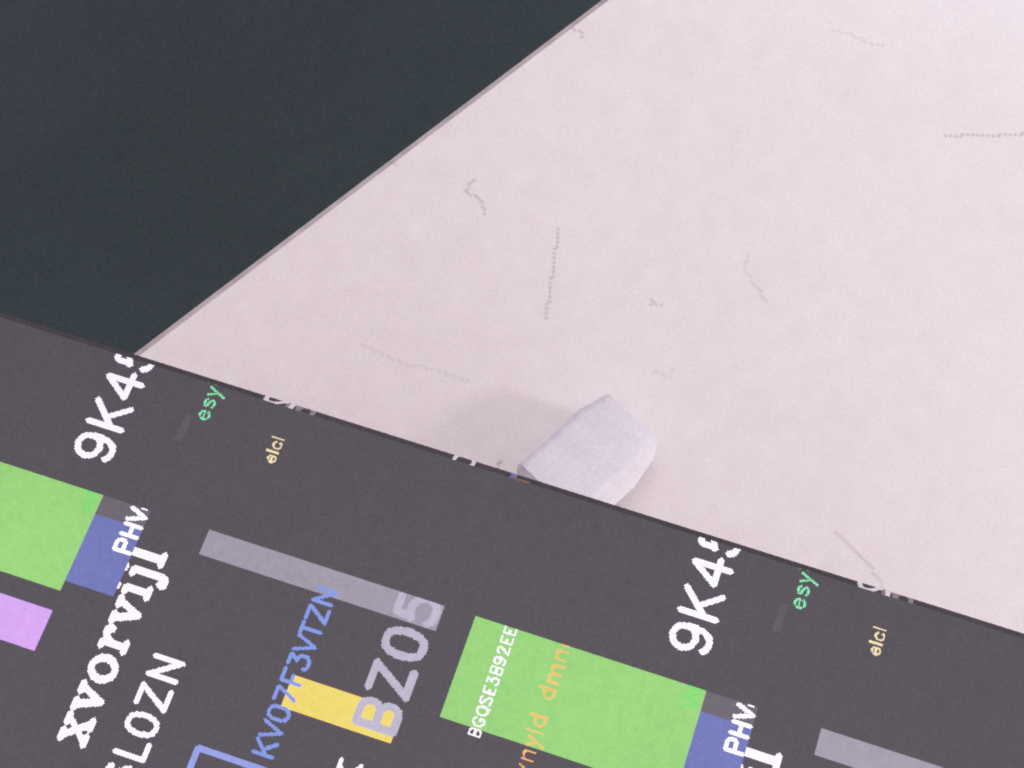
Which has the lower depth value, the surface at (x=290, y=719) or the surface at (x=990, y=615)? the surface at (x=290, y=719)
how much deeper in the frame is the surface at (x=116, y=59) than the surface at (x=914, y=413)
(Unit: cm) 32.1 centimeters
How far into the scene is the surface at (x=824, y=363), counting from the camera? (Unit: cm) 36.8 centimeters
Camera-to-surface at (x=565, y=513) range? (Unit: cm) 18.0 centimeters
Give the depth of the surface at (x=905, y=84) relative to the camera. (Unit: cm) 39.5 centimeters
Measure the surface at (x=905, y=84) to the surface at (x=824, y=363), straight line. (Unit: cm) 6.7 centimeters
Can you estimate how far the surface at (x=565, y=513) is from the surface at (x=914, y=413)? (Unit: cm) 19.8 centimeters
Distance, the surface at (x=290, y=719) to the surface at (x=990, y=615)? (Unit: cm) 20.6 centimeters
